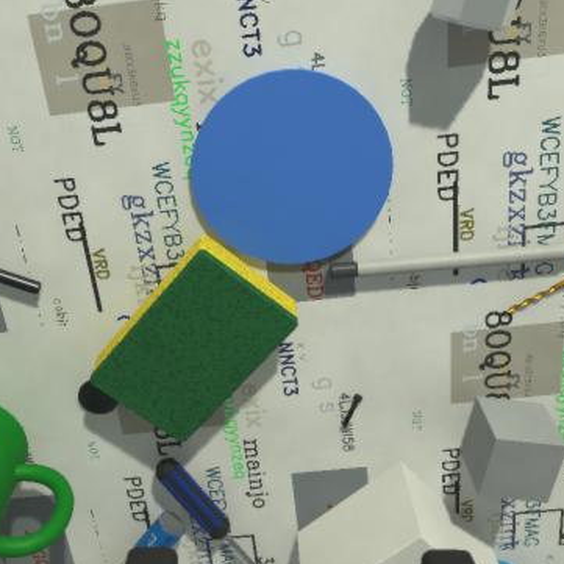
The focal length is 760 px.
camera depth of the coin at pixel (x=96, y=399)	428mm
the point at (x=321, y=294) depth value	407mm
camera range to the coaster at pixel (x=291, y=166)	370mm
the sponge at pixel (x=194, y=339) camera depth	387mm
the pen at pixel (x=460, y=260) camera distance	392mm
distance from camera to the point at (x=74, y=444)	444mm
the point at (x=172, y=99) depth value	357mm
